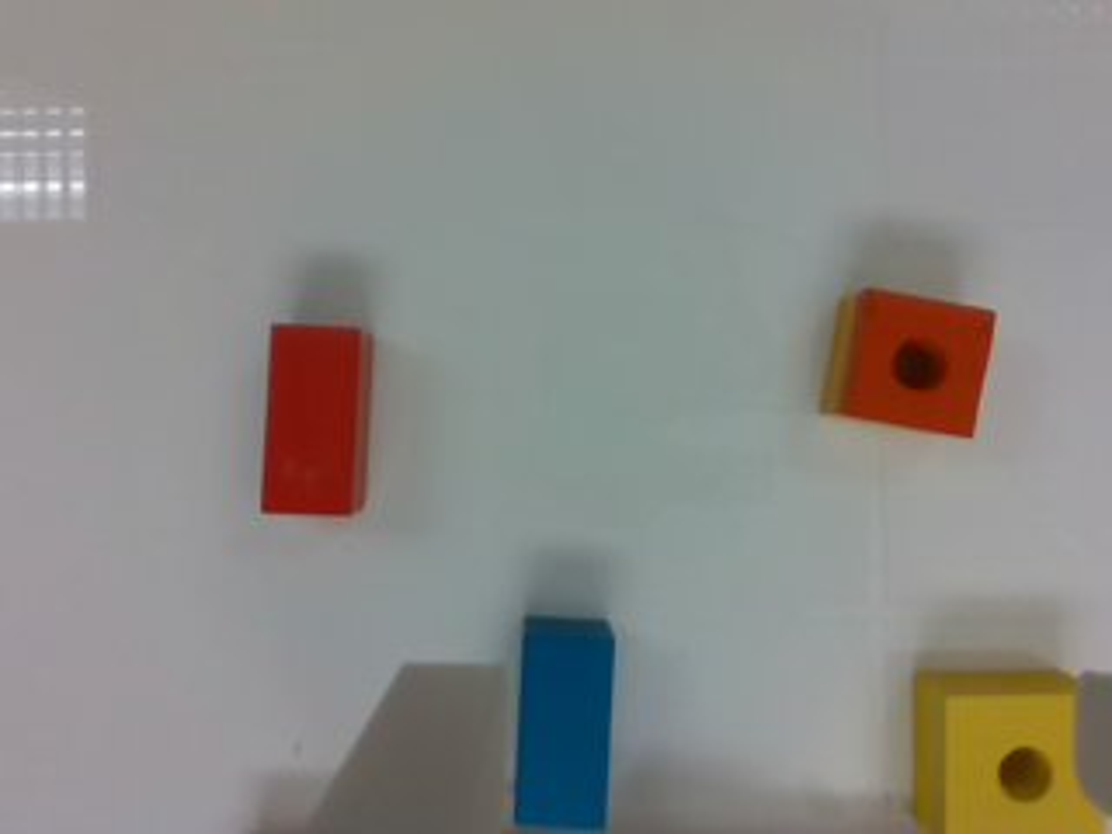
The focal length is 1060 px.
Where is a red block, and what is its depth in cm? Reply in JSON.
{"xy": [317, 418], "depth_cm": 33.4}
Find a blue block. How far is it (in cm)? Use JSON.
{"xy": [568, 721], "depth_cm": 33.4}
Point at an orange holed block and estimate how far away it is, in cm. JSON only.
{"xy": [908, 363], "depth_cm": 34.5}
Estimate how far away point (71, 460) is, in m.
0.362
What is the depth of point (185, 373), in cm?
36.1
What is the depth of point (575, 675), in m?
0.334
